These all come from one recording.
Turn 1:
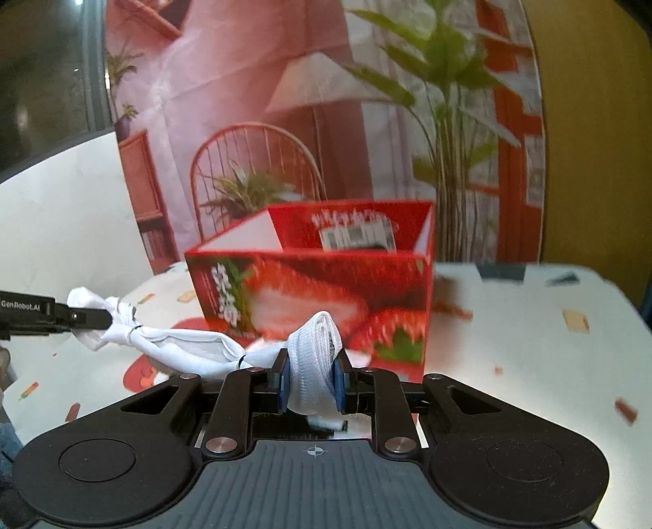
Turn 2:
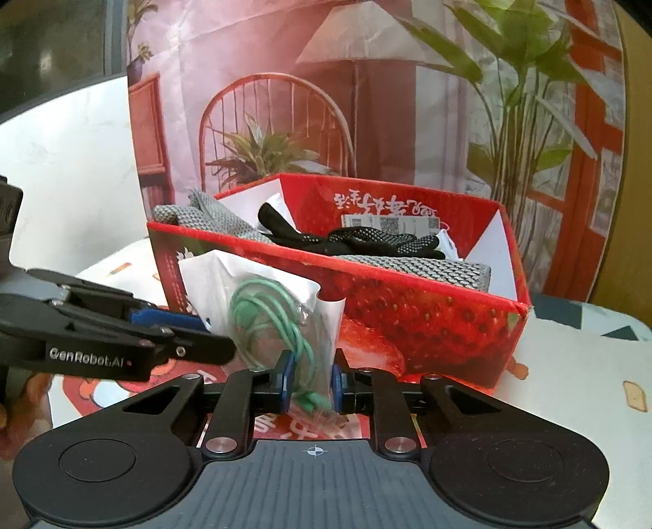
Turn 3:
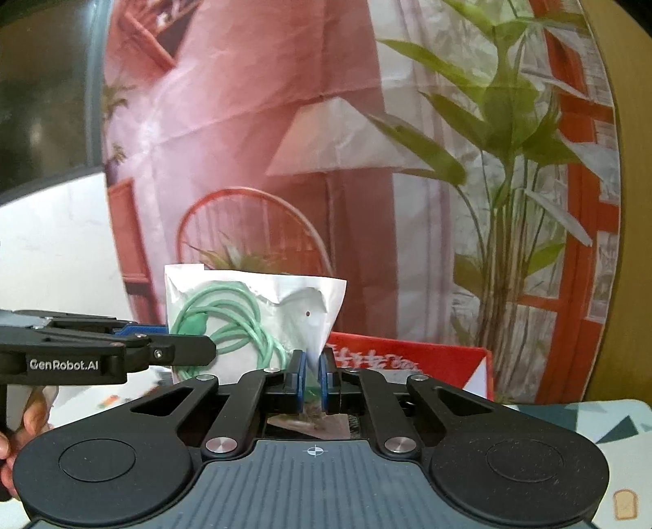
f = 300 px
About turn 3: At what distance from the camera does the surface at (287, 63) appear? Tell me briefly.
43.9 cm or so.

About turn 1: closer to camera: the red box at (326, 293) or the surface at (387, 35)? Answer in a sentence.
The red box at (326, 293) is nearer the lens.

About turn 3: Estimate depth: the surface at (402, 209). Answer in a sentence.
The camera is 45.6 cm from the surface at (402, 209).

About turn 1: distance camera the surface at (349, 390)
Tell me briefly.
Depth: 9.1 cm.

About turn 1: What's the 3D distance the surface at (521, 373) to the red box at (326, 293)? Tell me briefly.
Somewhere around 23.7 cm.

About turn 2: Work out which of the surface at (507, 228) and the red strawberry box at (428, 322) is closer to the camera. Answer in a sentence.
The red strawberry box at (428, 322) is closer.

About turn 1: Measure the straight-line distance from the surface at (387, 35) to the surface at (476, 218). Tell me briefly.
Around 44.1 cm.

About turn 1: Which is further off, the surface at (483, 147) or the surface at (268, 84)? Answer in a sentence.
It would be the surface at (268, 84).

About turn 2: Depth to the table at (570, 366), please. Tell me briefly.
Looks like 23.6 cm.

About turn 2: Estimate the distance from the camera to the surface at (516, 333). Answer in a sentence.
The depth is 13.2 cm.

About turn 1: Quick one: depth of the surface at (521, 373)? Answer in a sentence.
The surface at (521, 373) sits about 26.6 cm away.

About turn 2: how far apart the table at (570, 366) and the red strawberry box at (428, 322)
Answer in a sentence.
It comes to 24.3 cm.

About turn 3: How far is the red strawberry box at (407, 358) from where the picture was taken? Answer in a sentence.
I'd say 32.5 cm.

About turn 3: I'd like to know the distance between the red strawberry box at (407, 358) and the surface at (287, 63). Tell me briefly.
Close to 51.4 cm.

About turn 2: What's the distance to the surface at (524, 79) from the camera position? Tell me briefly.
Maybe 31.9 cm.

